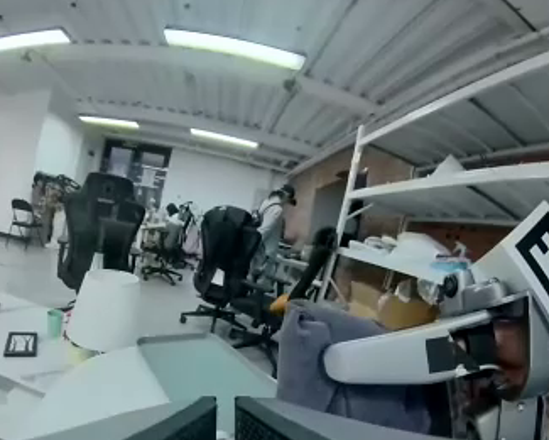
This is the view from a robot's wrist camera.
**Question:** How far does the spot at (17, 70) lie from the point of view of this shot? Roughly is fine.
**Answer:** 8 feet

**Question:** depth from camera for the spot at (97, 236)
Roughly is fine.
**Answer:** 4 feet

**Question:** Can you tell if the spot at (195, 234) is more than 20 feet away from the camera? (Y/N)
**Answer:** N

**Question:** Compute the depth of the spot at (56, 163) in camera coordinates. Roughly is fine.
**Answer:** 12 feet

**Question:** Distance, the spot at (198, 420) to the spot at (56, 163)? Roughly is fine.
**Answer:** 17 feet

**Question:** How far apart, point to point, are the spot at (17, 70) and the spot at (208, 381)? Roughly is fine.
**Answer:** 16 feet

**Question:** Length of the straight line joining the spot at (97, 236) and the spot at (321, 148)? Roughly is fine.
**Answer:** 14 feet

